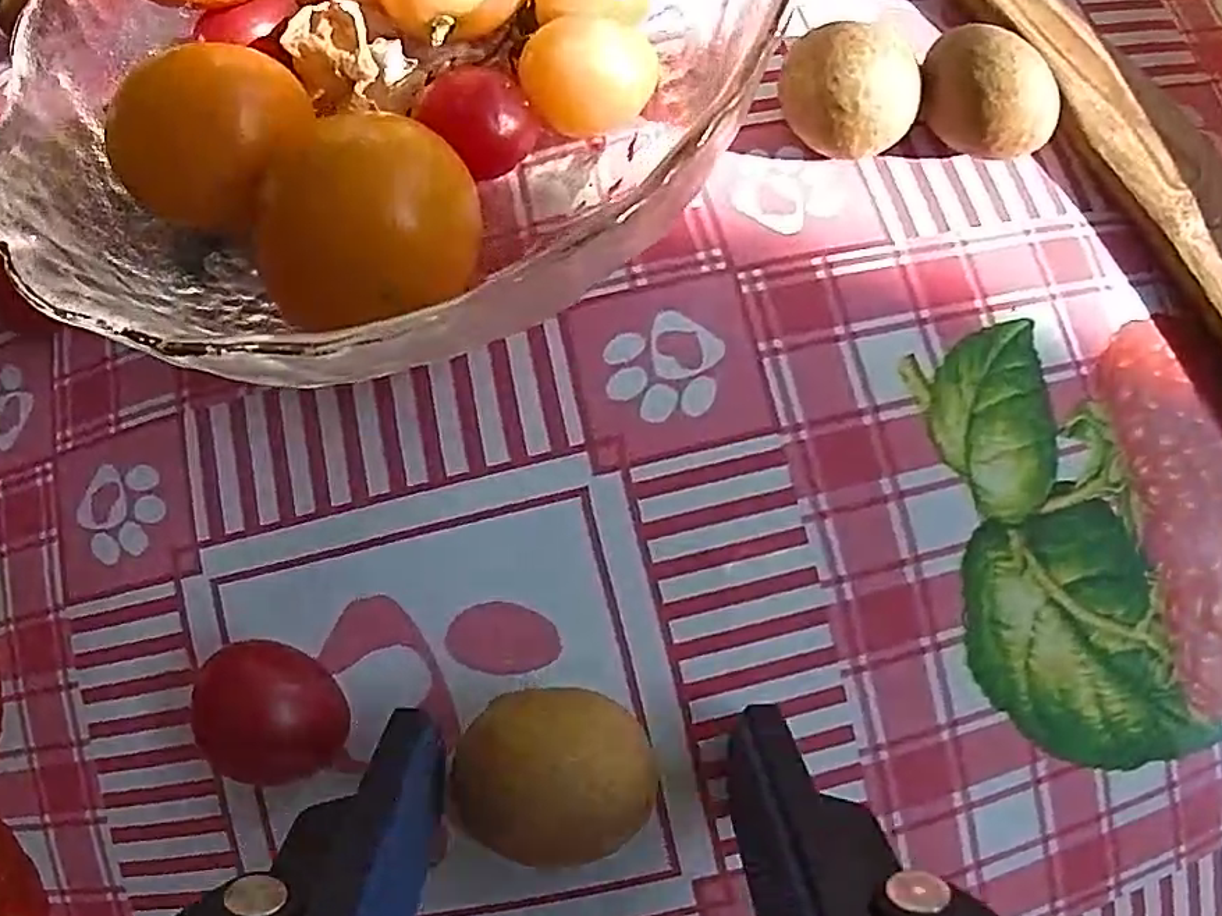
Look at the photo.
depth reading for the orange tomato near 366,230: 11.0 cm
the red tomato near 273,720 range from camera: 11.6 cm
width of the round brown-green kiwi-like fruit near 551,783 in scene: 2.8 cm
the round brown-green kiwi-like fruit near 551,783 distance from lens: 10.6 cm
